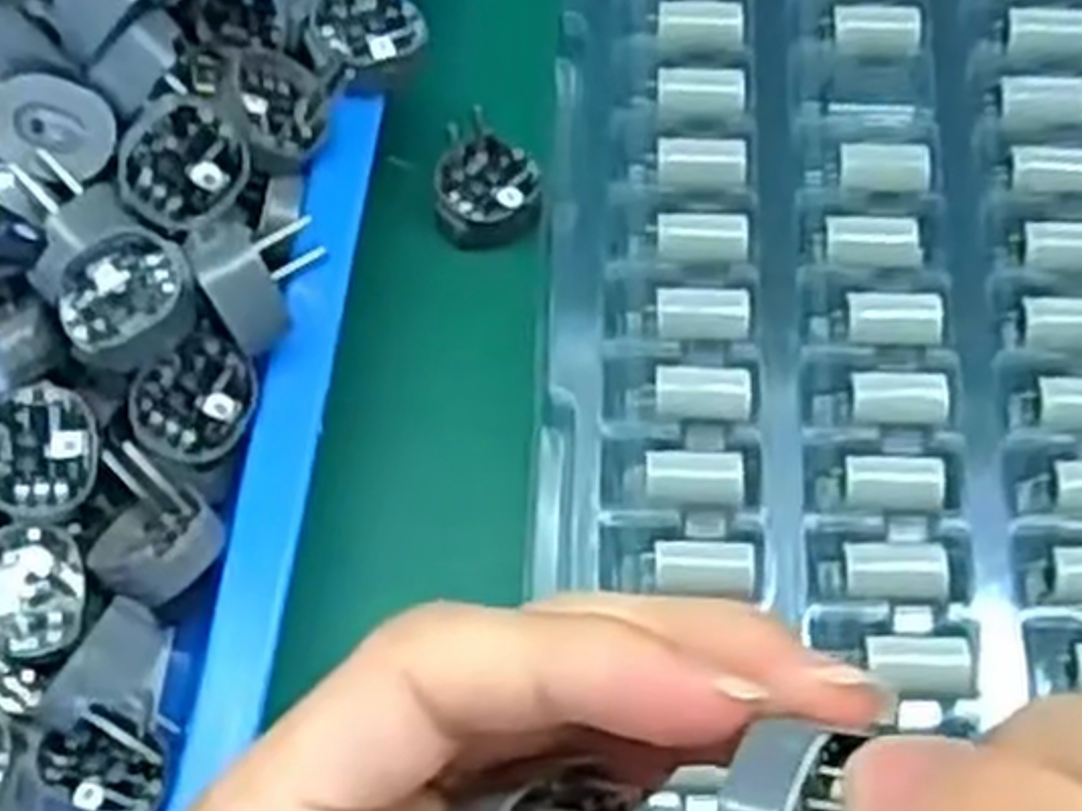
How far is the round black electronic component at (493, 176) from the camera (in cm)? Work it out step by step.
Edge pixels: (476, 117), (476, 251)
Physical size ~ 3.4 cm
Size in the image = 251 - 117 = 134 px
Focal length ~ 1560 px
Distance from the camera = focal length * physical size / size in the image = 1560 * 3.4 / 134 = 39.6 cm
